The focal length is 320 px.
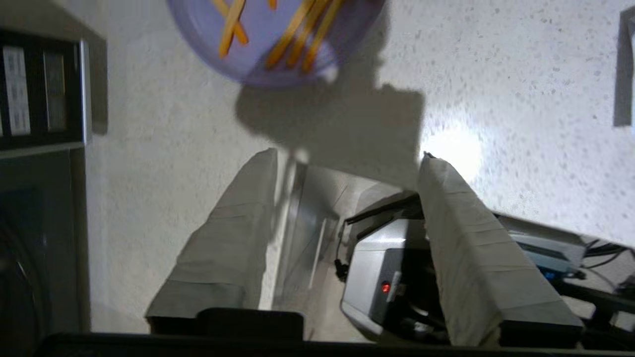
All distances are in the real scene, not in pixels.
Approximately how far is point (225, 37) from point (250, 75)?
0.040 meters

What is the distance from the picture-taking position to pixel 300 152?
29.5 cm

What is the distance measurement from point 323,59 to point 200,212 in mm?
194

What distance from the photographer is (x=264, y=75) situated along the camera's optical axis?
0.276 meters

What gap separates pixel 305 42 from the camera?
26.9cm

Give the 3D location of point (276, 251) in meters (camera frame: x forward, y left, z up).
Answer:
(0.320, 0.043, -0.073)

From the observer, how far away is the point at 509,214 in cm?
27.2

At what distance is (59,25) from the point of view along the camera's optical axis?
304mm

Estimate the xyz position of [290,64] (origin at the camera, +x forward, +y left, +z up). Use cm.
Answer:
(27.5, 2.4, 9.9)

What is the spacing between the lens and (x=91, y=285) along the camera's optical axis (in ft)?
1.292

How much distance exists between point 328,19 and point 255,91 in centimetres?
8.8

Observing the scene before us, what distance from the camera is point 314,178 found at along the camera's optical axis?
300mm

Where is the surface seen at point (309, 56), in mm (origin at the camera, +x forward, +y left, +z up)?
(271, 8, 105)

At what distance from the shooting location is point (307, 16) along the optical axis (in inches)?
10.27

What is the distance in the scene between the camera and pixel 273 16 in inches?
10.62
